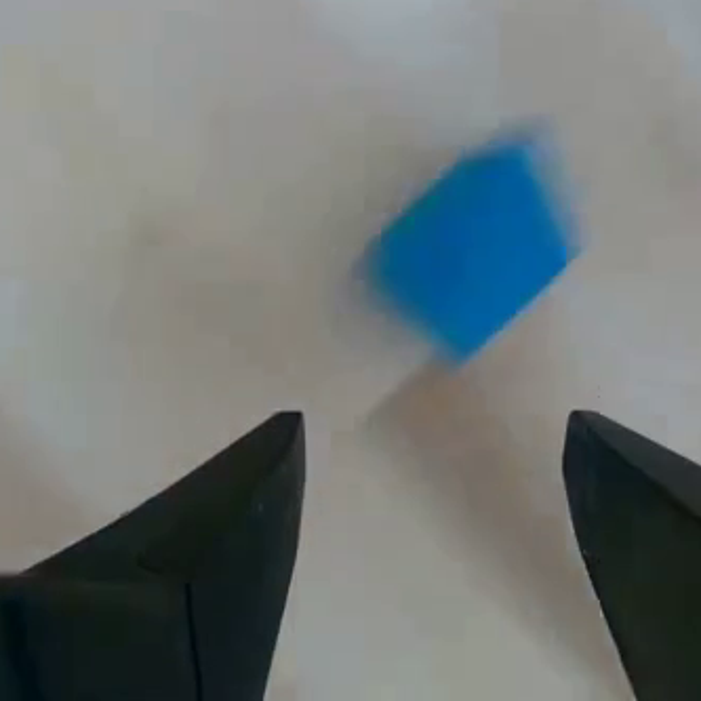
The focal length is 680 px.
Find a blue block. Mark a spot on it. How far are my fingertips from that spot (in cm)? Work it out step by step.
Where the fingertips would meet: pixel (440, 440), depth ≈ 10.9 cm
Blue block: pixel (474, 245), depth ≈ 12.3 cm
Forward = object depth - fingertip depth = 12.3 - 10.9 = 1.4 cm
Right of the fingertips ≈ 0.8 cm
Down from the fingertips ≈ -3.3 cm
Distance = √(forward² + right² + down²) = √(1.4² + 0.8² + (-3.3)²) = 3.7 cm
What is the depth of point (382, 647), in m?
0.152
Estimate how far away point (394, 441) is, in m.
0.141
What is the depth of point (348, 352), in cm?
13.5
